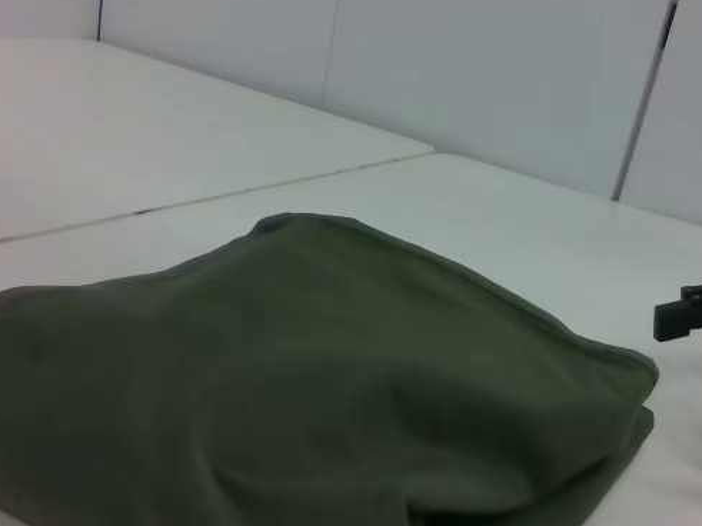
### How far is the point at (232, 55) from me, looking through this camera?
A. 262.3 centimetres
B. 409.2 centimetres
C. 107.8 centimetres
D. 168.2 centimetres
C. 107.8 centimetres

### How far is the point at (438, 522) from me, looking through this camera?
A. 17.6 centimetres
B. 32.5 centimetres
B. 32.5 centimetres

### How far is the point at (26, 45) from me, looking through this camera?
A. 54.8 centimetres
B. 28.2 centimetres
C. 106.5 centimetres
C. 106.5 centimetres

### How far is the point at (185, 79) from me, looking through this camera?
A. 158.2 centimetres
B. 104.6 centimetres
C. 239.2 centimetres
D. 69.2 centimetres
B. 104.6 centimetres

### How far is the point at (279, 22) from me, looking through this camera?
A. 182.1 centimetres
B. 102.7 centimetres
B. 102.7 centimetres

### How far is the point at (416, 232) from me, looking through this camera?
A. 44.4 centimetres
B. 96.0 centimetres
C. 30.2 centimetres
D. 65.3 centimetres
D. 65.3 centimetres

